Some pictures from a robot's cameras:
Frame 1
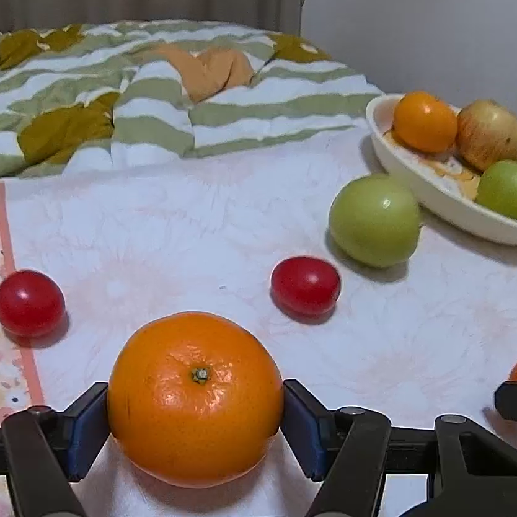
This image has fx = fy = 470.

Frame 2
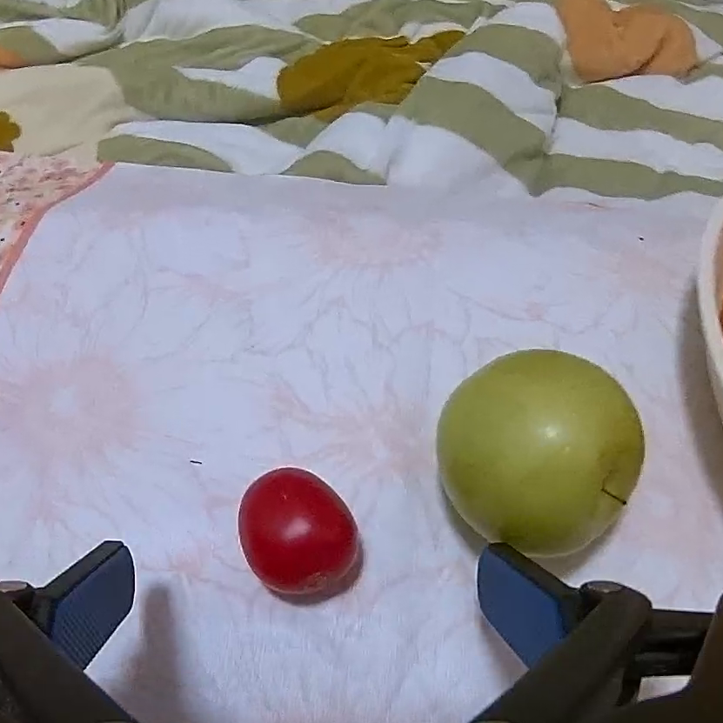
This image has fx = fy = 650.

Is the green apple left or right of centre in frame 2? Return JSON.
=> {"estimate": "right"}
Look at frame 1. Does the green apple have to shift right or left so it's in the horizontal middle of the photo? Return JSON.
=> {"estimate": "left"}
